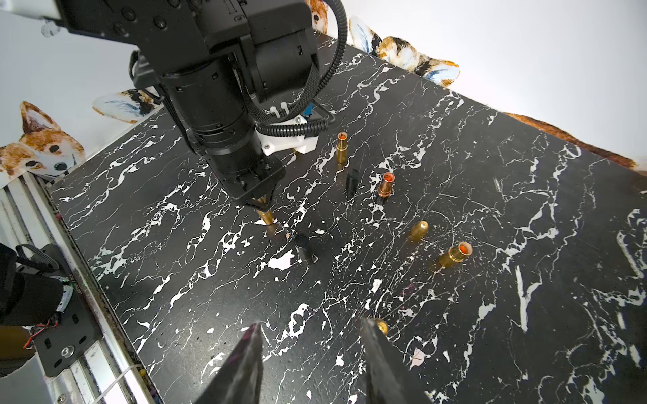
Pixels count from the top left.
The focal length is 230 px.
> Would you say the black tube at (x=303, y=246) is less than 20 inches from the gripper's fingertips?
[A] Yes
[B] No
A
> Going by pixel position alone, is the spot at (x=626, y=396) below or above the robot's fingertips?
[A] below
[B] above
A
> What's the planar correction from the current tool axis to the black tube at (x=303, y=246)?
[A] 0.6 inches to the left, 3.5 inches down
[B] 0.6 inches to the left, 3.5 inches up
A
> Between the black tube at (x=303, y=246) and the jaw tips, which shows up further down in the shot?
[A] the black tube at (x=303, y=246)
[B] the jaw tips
B
